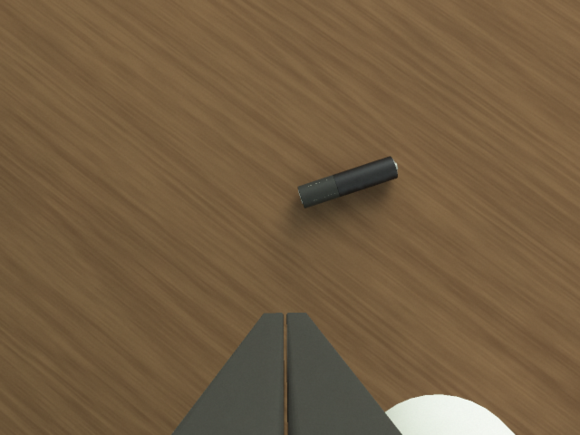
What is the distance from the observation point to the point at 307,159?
23.0 centimetres

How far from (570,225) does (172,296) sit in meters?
0.182

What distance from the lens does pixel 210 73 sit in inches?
9.28

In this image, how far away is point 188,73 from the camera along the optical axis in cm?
23.6

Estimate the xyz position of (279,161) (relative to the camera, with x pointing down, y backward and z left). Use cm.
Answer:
(-2.6, -23.1, 0.5)

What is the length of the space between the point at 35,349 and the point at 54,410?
1.16 inches

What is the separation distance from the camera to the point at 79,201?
9.32 inches

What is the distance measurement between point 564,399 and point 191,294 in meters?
0.171

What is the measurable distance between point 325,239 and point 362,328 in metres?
0.043

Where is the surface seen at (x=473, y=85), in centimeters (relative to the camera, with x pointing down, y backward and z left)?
(-6.0, -22.7, -8.4)

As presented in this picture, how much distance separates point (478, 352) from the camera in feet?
0.723

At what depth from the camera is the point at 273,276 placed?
8.99 inches

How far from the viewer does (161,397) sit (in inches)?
9.02

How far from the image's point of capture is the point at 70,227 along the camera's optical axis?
0.236m

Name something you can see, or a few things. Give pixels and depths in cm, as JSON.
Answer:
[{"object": "battery", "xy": [348, 181], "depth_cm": 21.8}]
